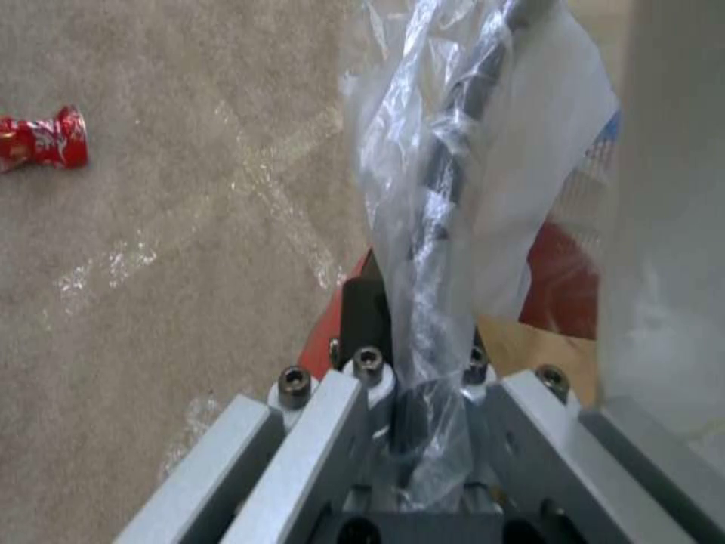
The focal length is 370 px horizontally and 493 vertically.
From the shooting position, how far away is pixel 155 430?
398mm

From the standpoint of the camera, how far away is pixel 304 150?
0.602 m

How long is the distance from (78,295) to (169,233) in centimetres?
11.2

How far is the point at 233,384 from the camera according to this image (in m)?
0.439

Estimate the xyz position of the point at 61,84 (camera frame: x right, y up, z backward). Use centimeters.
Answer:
(-42.5, 19.5, -51.2)

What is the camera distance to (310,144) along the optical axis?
610 millimetres

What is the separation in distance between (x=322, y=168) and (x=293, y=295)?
0.598 ft

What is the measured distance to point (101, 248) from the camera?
44.7 centimetres

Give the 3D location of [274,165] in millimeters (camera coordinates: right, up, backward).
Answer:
(-137, 120, -570)

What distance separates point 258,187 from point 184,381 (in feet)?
0.761

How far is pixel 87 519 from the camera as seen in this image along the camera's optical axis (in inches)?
14.01

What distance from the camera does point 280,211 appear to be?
542 millimetres

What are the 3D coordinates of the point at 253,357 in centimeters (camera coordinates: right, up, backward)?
(-13.6, -8.2, -45.6)

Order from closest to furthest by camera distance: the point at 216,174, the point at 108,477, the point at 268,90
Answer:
the point at 108,477 < the point at 216,174 < the point at 268,90

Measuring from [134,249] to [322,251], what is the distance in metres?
0.243

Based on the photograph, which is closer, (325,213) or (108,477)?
(108,477)

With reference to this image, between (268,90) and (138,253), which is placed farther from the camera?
(268,90)

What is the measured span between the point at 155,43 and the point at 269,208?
0.288 meters

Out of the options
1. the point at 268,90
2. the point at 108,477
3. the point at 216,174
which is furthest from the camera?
the point at 268,90

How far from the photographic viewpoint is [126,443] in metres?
0.386

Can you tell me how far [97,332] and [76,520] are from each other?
14.5 centimetres

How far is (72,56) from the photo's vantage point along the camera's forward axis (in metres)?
0.534

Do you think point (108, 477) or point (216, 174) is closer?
point (108, 477)
